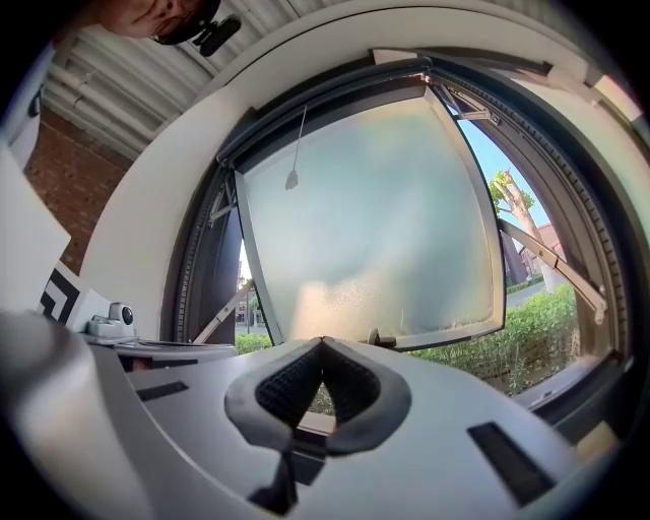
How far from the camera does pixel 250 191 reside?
0.574m

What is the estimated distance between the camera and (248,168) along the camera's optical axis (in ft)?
1.765

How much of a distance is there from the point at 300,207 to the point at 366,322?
432 mm

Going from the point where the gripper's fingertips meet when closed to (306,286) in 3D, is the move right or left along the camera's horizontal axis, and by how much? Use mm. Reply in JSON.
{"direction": "left", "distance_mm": 56}

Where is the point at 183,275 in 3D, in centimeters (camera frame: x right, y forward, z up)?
(-38.3, 32.8, -3.8)

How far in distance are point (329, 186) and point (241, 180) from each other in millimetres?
389

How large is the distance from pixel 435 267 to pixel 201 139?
101.6 cm

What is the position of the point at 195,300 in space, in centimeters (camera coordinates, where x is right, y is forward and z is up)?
(-35.2, 34.0, -10.5)

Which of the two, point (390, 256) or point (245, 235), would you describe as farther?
point (245, 235)

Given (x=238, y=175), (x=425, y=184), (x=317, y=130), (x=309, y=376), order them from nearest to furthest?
(x=309, y=376)
(x=425, y=184)
(x=317, y=130)
(x=238, y=175)

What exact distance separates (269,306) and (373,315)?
0.386 metres

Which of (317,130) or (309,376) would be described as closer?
(309,376)

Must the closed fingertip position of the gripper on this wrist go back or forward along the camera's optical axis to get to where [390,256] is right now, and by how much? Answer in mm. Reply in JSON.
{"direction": "forward", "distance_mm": 309}

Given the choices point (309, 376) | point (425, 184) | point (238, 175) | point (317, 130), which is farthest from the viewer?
point (238, 175)

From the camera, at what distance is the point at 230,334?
0.450m

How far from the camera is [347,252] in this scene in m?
0.460

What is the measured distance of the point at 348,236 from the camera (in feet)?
1.492

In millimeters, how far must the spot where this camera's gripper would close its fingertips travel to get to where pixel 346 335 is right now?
419

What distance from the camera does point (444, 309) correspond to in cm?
36.2

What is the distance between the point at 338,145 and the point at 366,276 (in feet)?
1.423

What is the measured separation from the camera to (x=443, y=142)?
0.316m

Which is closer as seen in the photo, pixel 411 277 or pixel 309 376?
pixel 309 376

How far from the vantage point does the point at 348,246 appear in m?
0.457

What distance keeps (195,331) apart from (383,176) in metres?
0.686

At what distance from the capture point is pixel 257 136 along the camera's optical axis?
0.426 m

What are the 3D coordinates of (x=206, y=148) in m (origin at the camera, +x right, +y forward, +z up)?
(-0.523, 0.487, 0.501)

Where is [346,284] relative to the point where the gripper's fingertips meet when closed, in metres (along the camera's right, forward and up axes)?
(0.075, 0.361, -0.018)
